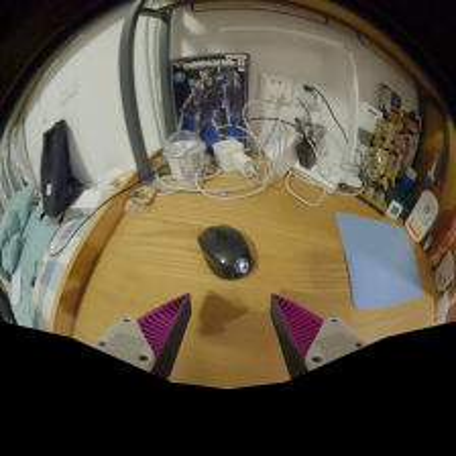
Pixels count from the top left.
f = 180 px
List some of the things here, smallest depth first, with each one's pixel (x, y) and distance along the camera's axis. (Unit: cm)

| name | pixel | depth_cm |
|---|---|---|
| black computer mouse | [226, 251] | 23.7 |
| robot model box | [210, 92] | 33.4 |
| clear plastic cup | [184, 151] | 34.1 |
| black power plug | [306, 155] | 34.4 |
| white power strip | [328, 184] | 35.3 |
| wall power outlet | [273, 88] | 35.4 |
| white power adapter | [243, 161] | 37.7 |
| white power adapter | [224, 151] | 38.3 |

